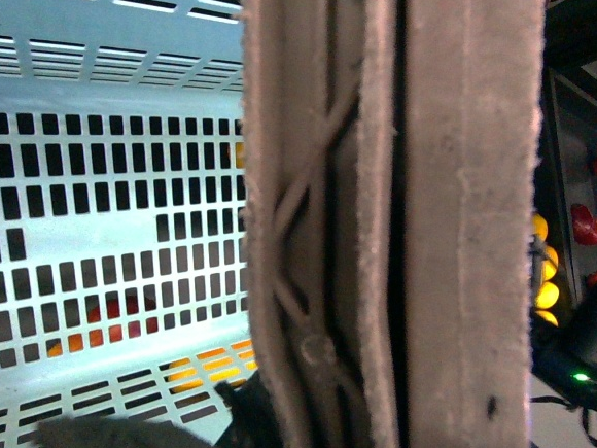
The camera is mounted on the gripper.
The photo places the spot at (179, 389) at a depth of 29.6 cm.
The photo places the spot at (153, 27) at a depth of 18.8 cm.
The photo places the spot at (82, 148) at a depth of 28.0 cm.
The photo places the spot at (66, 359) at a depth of 30.4 cm.
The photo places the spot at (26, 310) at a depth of 29.9 cm.
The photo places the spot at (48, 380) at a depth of 29.6 cm.
